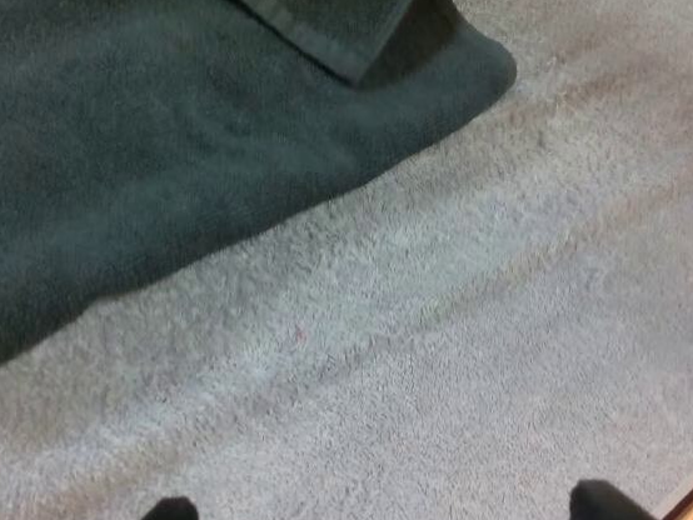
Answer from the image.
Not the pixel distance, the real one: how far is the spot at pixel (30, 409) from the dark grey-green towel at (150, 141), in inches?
4.6 in
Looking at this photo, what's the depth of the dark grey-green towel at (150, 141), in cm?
31.8 cm
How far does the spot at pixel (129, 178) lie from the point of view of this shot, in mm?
310 mm
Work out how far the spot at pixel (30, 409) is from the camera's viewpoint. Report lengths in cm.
26.7 cm
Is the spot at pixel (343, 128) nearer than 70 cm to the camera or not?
Yes
